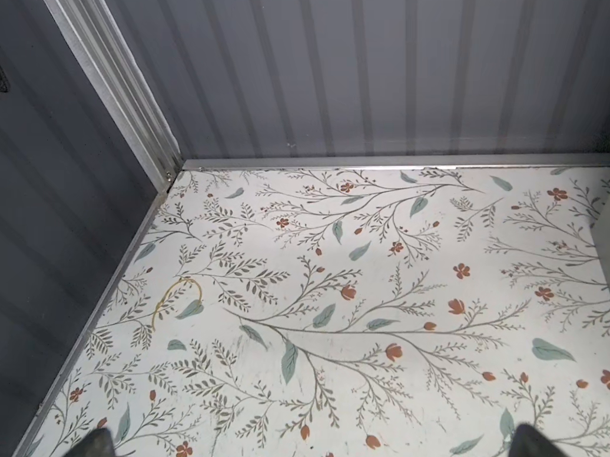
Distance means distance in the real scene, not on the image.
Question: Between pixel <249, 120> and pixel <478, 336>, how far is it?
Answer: 391 mm

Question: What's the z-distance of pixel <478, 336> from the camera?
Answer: 359 mm

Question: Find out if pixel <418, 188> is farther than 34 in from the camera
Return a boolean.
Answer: false

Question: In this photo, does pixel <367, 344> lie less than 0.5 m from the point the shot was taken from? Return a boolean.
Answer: true

